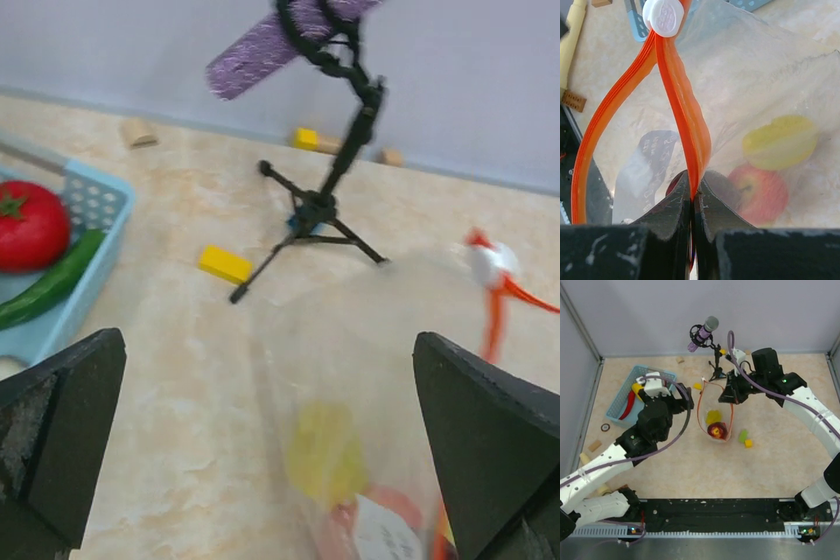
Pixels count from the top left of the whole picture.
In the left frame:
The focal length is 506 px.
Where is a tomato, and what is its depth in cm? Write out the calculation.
Location: (15, 224)
Opposite edges: (15, 180), (15, 272)
Apparent span = 272 - 180 = 92 px
Physical span: about 7.6 cm
Distance from the camera = focal length * physical span / apparent span = 506 * 7.6 / 92 = 41.8 cm
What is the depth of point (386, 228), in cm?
61.7
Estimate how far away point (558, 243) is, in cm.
70.3
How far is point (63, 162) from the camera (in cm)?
41.9
